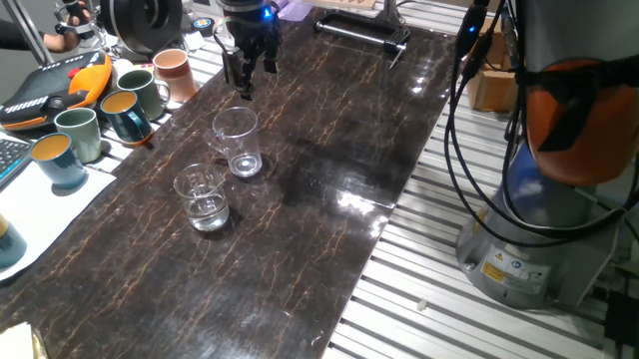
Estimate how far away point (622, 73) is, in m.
0.447
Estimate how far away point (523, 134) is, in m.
0.530
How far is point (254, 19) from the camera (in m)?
0.707
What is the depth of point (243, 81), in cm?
76.9
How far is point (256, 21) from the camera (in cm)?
71.0
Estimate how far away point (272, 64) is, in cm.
84.8
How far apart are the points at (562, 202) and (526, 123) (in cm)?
10.8
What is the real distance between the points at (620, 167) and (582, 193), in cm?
4.8
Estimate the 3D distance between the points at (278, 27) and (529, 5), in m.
0.451
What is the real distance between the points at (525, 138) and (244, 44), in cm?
44.7
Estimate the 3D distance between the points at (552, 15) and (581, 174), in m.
0.170
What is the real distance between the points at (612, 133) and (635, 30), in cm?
9.9
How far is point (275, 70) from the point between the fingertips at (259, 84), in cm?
4.4
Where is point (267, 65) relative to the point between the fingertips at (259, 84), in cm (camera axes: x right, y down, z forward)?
1.3, -3.9, 1.8
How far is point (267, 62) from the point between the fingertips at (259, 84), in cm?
4.7
